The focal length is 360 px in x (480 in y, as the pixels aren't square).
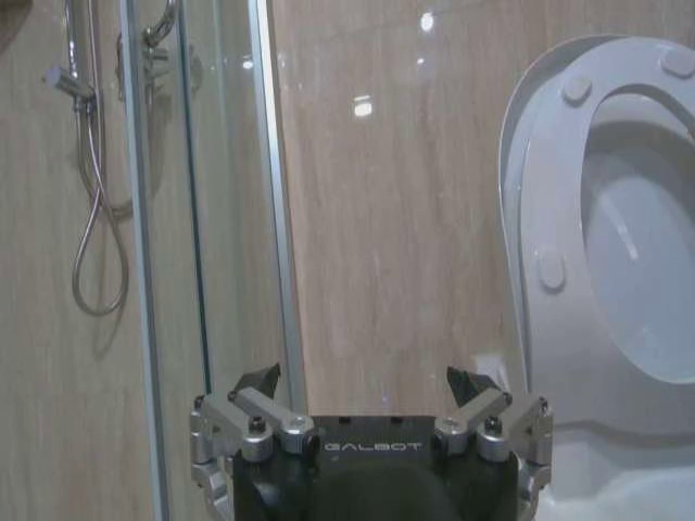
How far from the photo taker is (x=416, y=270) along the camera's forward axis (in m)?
0.740

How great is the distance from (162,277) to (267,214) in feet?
1.222

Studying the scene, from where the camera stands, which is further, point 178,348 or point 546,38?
point 546,38

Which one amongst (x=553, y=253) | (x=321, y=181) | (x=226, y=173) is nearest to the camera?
(x=553, y=253)

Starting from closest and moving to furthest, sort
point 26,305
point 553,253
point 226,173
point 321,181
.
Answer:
point 553,253, point 226,173, point 321,181, point 26,305

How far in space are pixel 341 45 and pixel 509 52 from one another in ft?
1.241

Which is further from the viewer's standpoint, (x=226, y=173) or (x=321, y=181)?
(x=321, y=181)

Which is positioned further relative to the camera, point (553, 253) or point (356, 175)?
point (356, 175)

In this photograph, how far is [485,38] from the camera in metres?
0.785

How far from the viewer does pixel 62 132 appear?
3.233 feet

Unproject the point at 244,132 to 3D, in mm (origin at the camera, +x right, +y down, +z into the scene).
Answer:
(-219, -207, 731)

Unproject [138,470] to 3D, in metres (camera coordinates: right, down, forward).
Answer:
(-0.536, 0.390, 0.887)

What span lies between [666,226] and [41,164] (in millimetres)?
1434

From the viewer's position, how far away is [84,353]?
3.054ft

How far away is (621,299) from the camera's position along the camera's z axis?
1.750ft

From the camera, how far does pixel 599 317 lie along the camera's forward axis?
446mm

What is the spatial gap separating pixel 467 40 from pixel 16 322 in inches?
50.48

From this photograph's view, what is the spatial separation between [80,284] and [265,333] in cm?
57.7

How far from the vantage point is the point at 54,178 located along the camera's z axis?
3.205ft

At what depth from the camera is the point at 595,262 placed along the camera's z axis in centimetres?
54.2

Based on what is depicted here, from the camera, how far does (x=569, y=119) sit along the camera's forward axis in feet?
1.598

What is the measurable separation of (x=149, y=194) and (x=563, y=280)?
51.4 centimetres

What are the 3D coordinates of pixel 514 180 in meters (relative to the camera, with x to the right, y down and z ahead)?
(0.222, -0.086, 0.473)
